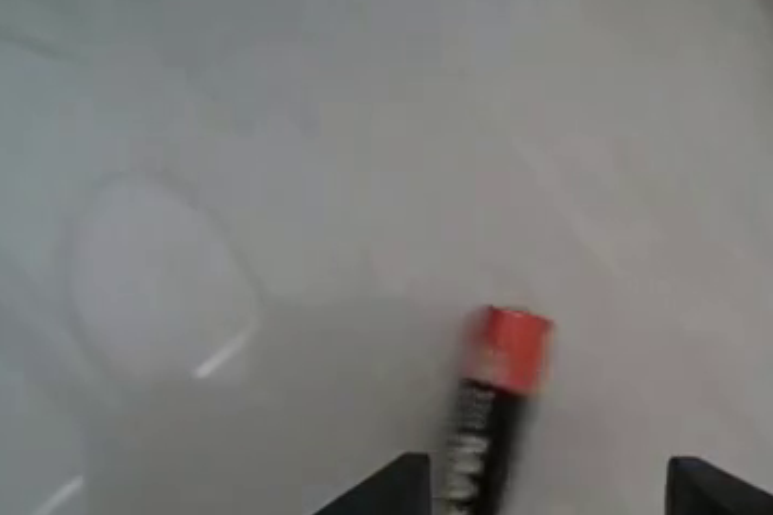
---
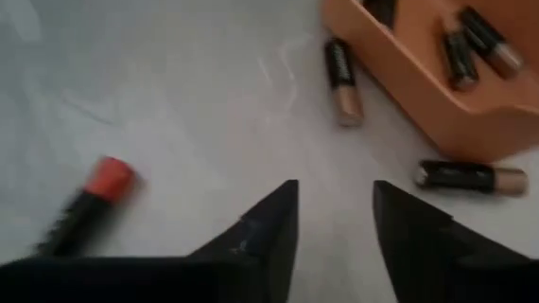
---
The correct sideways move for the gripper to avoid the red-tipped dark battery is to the right.
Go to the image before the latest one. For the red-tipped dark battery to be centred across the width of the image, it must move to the left.
